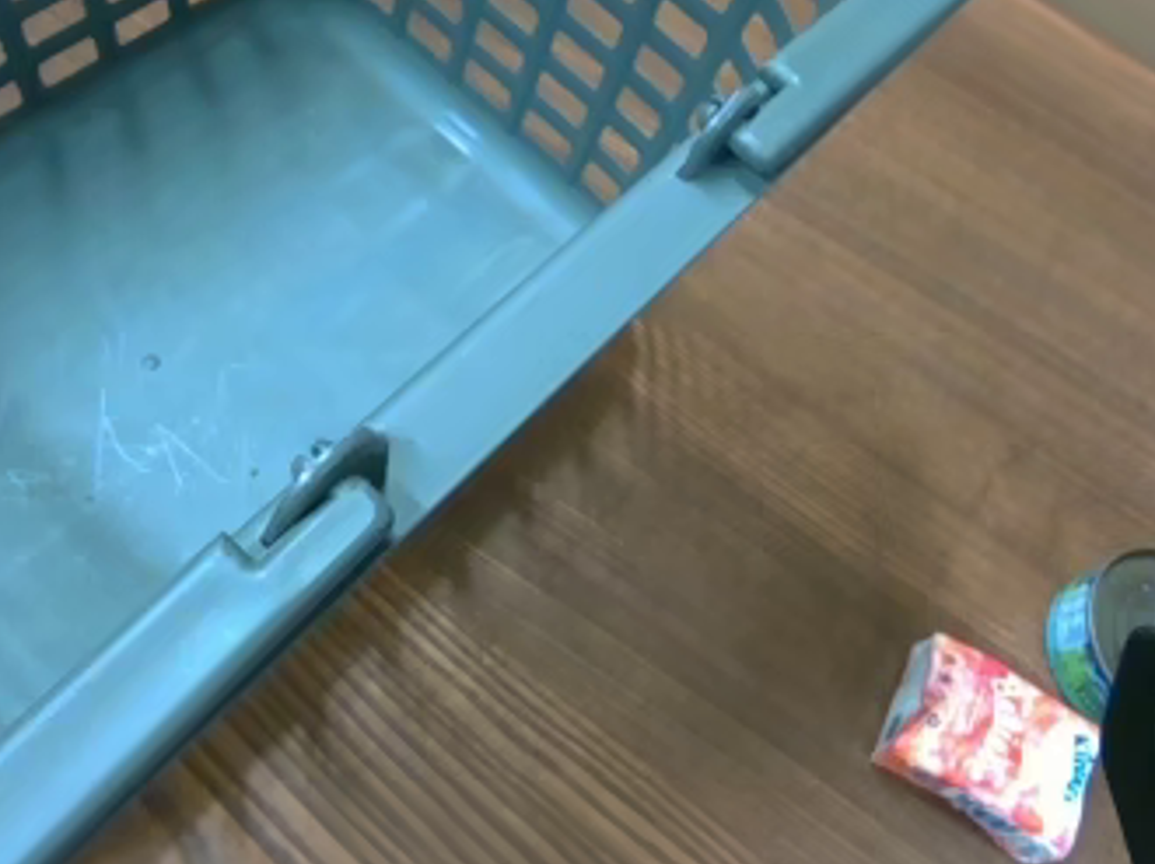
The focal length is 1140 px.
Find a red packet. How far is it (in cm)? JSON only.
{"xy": [985, 743], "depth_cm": 40.7}
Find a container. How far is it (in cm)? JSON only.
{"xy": [124, 57], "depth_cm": 47.3}
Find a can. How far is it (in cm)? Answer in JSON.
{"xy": [1149, 589], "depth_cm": 45.0}
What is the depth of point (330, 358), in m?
0.44
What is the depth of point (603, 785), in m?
0.41
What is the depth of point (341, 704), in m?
0.41
